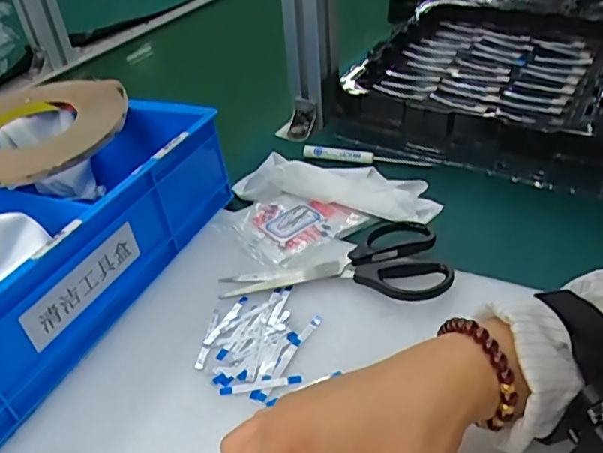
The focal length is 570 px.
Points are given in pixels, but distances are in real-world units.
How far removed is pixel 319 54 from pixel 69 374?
37.9 centimetres

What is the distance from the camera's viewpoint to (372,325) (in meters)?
0.389

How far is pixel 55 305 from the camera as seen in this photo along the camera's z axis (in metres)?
0.362

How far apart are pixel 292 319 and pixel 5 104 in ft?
1.125

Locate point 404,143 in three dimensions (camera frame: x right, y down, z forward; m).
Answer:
(0.100, -0.081, 0.558)

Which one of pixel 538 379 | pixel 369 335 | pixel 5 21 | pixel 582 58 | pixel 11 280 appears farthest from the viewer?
pixel 5 21

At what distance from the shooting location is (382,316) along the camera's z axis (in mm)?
393

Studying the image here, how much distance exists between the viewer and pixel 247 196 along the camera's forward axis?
515mm

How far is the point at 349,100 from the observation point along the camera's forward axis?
578 millimetres

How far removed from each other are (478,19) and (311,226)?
43.2 centimetres

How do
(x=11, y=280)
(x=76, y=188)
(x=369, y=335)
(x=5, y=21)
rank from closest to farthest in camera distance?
(x=11, y=280) < (x=369, y=335) < (x=76, y=188) < (x=5, y=21)

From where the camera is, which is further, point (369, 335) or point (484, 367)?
point (369, 335)

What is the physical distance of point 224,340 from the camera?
15.11 inches

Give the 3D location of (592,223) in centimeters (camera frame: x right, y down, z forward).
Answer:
(25.0, -0.2, 49.1)

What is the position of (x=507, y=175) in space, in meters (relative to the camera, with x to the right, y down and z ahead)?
(0.184, -0.046, 0.513)

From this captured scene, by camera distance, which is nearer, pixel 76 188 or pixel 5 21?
pixel 76 188

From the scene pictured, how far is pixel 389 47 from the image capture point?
2.229 ft

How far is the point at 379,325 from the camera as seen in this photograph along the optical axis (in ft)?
1.277

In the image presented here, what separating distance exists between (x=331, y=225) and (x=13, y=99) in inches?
12.51

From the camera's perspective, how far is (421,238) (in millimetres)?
432

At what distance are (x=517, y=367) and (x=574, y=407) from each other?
3.2 cm

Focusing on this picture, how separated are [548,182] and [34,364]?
1.394ft

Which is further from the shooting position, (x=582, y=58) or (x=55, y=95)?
(x=582, y=58)
